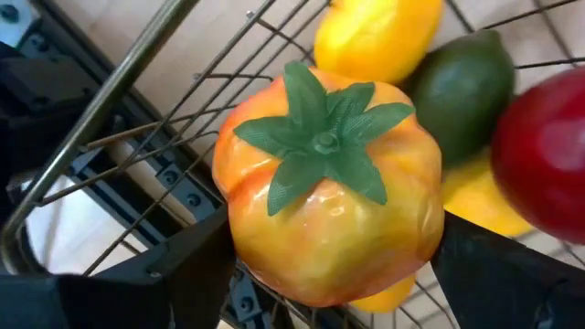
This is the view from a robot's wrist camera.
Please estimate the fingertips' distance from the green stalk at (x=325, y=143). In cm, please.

4.1

